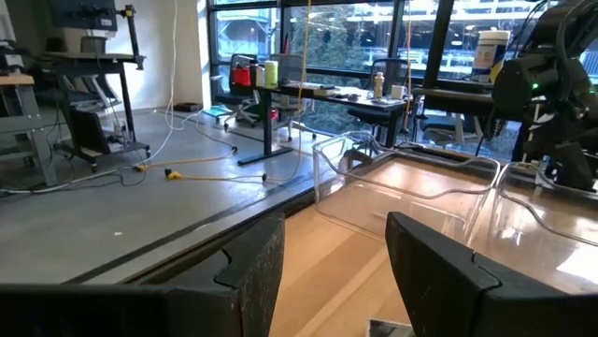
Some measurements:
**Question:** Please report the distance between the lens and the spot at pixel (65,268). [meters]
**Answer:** 1.54m

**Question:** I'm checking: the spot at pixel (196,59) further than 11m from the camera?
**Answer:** No

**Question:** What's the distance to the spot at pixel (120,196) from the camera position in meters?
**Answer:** 2.31m

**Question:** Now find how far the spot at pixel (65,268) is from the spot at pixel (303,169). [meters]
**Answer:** 2.02m

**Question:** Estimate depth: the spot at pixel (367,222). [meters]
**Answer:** 0.48m

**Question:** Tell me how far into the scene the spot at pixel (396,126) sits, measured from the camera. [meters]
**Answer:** 2.22m

